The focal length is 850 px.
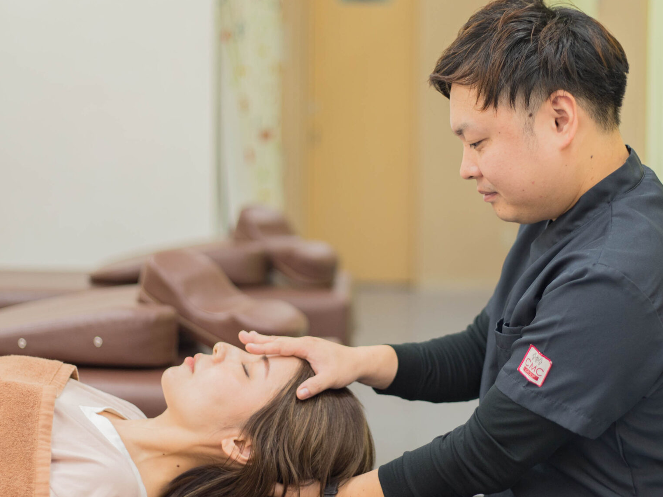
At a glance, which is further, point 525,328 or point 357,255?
point 357,255

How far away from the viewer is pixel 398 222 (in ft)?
19.9

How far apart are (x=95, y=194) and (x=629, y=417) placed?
3215 mm

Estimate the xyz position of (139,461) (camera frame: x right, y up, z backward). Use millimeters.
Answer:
(-295, -328, -1329)

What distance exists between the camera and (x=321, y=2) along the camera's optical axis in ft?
19.5

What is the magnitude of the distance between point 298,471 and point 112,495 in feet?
0.86

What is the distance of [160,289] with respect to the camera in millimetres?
2059

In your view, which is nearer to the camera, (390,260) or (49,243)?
(49,243)

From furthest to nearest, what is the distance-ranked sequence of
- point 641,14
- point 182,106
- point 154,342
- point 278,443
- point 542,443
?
1. point 182,106
2. point 641,14
3. point 154,342
4. point 278,443
5. point 542,443

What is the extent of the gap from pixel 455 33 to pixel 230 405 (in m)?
5.03

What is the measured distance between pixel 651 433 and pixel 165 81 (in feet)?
10.3

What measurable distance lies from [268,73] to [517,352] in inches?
129

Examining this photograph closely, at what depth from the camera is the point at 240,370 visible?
1.31 m

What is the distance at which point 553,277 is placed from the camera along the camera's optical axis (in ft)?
3.77

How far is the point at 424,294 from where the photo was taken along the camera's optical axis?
574cm

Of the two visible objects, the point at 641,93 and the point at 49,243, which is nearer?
the point at 641,93

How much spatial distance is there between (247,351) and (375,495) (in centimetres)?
30

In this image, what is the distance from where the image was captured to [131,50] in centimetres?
382

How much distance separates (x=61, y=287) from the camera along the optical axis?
9.58 feet

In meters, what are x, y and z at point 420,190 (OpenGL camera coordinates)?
(0.62, 0.41, -5.91)

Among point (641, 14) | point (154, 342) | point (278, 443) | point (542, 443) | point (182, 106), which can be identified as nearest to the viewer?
point (542, 443)

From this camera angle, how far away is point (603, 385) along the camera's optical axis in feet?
3.36

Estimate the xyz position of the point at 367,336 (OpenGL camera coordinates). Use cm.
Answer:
(18, -43, -420)
